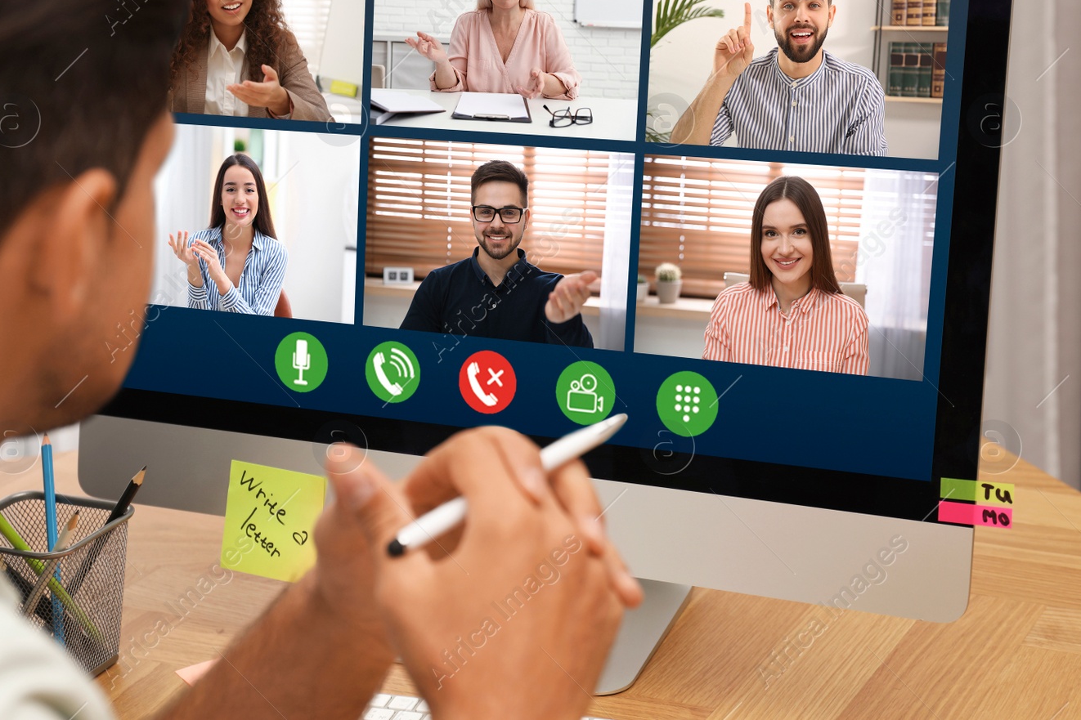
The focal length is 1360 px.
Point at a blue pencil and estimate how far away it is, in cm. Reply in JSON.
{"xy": [51, 529], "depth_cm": 89.1}
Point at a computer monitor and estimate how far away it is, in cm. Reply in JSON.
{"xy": [597, 196], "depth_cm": 85.2}
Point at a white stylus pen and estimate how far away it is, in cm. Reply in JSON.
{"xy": [459, 506], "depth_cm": 61.4}
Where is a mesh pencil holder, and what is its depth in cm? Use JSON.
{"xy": [75, 571], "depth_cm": 86.1}
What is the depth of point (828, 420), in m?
0.836
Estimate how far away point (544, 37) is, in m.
0.862
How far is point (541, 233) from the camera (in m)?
0.854
